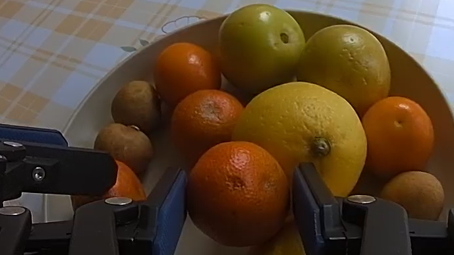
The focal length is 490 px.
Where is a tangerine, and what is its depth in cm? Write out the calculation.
Pixel: (238, 194)
Edges: (235, 246), (240, 142)
Size in the image = √((240 − 235)² + (246 − 142)²) = 104 px
True size ≈ 3.1 cm
Distance = focal length × true size ÷ size in the image = 490 × 3.1 ÷ 104 = 14.6 cm
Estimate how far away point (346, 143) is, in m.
0.18
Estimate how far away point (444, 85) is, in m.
0.26
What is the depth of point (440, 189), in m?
0.19
